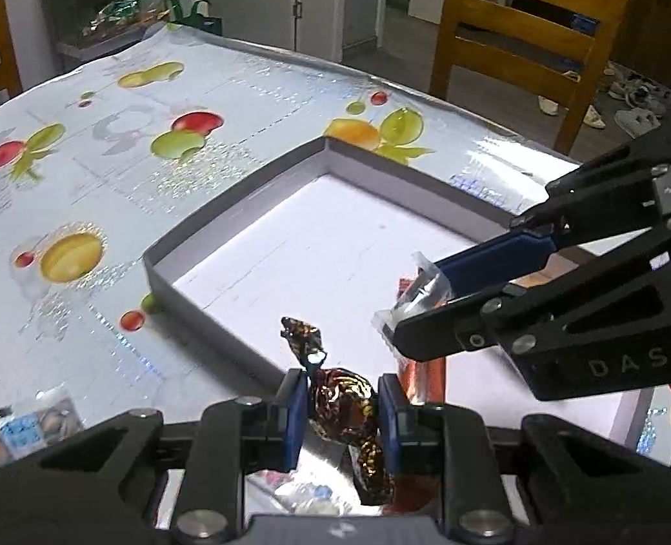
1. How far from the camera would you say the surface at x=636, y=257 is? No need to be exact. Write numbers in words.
Eleven centimetres
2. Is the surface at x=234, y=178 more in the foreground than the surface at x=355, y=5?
Yes
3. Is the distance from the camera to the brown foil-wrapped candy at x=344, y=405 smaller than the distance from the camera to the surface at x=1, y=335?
Yes
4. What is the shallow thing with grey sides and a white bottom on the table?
It is an open, shallow box or tray.
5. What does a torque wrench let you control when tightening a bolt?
The amount of torque applied.
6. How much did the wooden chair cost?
I can't tell from the photo.
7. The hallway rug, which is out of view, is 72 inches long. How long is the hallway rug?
The hallway rug is 72 inches long.
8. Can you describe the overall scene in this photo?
Black gripper jaws hold a shiny foil-wrapped item over a table with a fruit-patterned cover. A shallow, white-bottomed box sits on the table, and another black gripper reaches in from the right. A wooden chair and some shoes on the floor can be seen in the background.
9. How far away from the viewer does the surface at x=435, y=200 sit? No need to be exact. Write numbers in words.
Thirty-six centimetres
